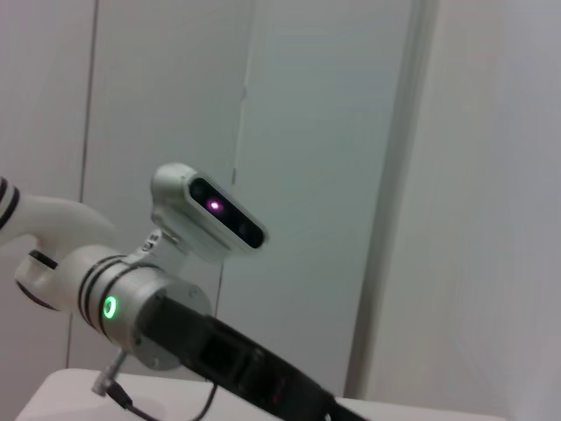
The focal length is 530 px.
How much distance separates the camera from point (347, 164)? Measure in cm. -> 128.5 cm
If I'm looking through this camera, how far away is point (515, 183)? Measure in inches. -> 28.9 in
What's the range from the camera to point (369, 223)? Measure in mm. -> 1299 mm
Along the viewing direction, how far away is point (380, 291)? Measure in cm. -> 125.7 cm
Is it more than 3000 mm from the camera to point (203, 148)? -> no
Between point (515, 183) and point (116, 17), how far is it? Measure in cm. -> 107.7 cm
